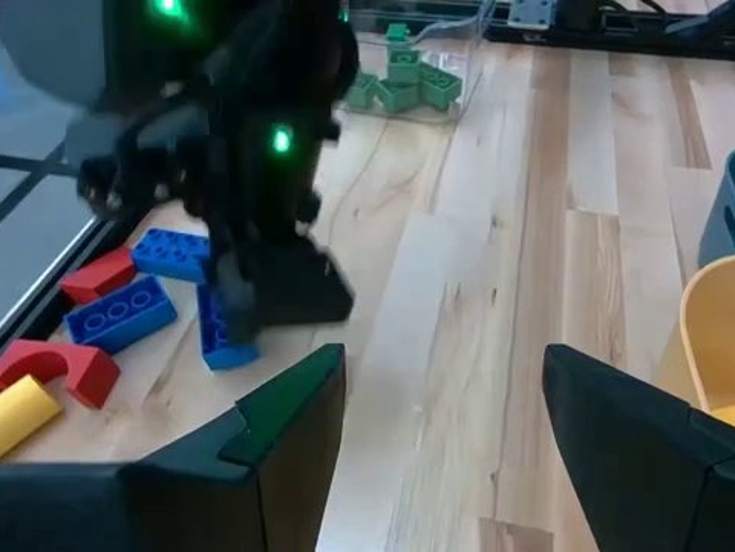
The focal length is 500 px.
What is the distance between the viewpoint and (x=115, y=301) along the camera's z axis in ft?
1.19

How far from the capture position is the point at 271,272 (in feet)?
0.68

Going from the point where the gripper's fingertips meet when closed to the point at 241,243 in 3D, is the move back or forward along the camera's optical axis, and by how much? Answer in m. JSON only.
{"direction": "forward", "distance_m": 0.107}

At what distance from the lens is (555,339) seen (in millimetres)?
332

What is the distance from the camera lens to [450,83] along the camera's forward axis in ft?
1.66

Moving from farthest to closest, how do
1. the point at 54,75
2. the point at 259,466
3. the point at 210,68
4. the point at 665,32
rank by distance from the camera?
the point at 665,32, the point at 210,68, the point at 54,75, the point at 259,466

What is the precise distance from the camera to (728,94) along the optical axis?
19.85 inches

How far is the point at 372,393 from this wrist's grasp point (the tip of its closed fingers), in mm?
218

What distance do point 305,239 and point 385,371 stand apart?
133 mm

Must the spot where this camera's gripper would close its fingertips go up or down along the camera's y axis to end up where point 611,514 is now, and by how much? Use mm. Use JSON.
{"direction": "down", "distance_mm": 18}

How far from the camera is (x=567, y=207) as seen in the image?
1.358 ft

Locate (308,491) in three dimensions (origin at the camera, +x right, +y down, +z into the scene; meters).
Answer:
(-0.009, 0.033, 0.077)

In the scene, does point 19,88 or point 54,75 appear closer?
point 54,75

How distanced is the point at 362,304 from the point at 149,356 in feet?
0.50

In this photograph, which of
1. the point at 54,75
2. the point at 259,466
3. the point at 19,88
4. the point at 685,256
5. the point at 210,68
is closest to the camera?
the point at 259,466

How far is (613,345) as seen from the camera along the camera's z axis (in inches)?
12.78

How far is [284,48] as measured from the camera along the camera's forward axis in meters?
0.21

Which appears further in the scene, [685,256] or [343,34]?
[685,256]

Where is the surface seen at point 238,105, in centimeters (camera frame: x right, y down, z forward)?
(-5.4, -7.2, 21.4)

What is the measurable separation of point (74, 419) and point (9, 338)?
0.259ft

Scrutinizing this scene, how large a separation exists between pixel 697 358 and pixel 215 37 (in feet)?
0.93

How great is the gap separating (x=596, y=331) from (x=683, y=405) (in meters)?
0.28

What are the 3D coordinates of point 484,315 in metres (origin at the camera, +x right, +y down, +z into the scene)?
(0.084, 0.028, 0.350)

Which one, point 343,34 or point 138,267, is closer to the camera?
point 343,34

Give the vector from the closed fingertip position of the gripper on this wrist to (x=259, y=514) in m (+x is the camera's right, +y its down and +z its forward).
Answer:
(-0.031, 0.008, -0.049)

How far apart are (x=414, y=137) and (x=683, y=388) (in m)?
0.36

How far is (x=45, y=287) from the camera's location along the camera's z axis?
1.230ft
